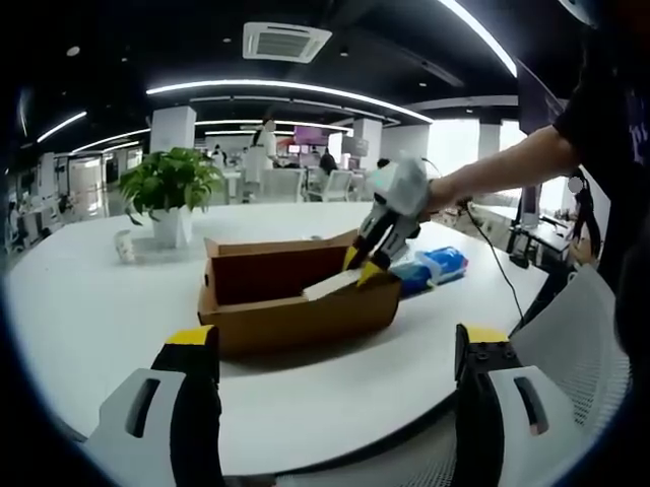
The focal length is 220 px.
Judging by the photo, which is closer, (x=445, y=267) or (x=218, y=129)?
(x=445, y=267)

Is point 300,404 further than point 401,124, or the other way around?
point 401,124

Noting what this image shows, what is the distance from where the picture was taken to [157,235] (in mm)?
502

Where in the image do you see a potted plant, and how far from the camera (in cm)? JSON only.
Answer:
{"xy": [169, 193], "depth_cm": 45.8}

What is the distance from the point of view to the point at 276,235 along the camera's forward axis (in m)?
0.703

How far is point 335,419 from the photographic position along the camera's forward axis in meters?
0.176

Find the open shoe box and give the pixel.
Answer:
[295,294]

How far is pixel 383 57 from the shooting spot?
2.835 m

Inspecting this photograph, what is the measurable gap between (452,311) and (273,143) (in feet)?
9.583

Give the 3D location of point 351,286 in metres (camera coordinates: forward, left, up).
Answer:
(0.312, -0.026, -0.077)

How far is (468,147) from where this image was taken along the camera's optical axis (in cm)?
434.0

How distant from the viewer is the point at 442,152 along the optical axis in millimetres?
5050

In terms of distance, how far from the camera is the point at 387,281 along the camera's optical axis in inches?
12.74

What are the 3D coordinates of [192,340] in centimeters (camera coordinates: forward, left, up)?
(7.6, 6.7, -5.0)

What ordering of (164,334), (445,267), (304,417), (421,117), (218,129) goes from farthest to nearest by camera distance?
(218,129), (421,117), (445,267), (164,334), (304,417)

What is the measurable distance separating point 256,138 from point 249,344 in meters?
2.905

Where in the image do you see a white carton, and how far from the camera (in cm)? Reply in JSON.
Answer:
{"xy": [333, 285], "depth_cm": 30.7}

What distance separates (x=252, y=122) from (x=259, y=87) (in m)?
1.913

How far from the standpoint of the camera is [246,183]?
264.0 cm

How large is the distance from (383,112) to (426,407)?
7012mm
